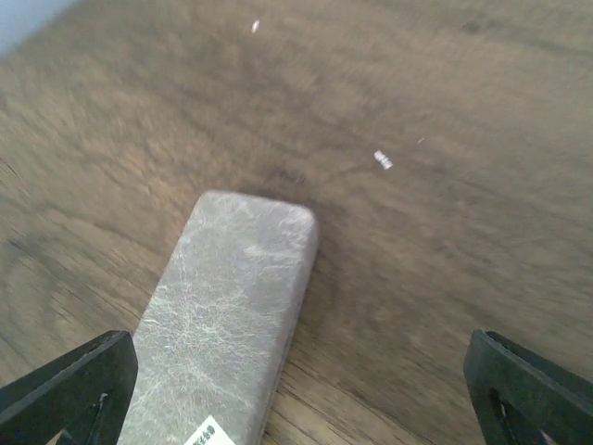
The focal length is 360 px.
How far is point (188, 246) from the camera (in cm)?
18.1
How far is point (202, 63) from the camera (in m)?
0.303
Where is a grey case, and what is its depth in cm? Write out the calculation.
Position in the image: (213, 336)
Edge pixels: (148, 306), (287, 348)
Size in the image = sqrt((287 - 148)**2 + (348 - 306)**2) = 145 px
Real size ~ 6.8 cm
Distance from the camera = focal length * real size / size in the image = 360 * 6.8 / 145 = 16.9 cm
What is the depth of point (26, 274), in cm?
22.9
